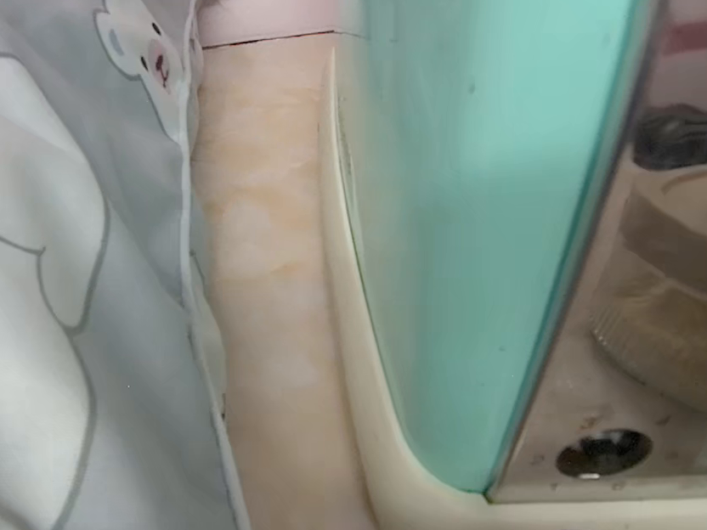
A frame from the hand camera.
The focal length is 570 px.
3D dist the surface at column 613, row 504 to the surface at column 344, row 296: 106 mm
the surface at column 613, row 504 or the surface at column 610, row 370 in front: the surface at column 610, row 370
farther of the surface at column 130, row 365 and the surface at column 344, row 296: the surface at column 344, row 296
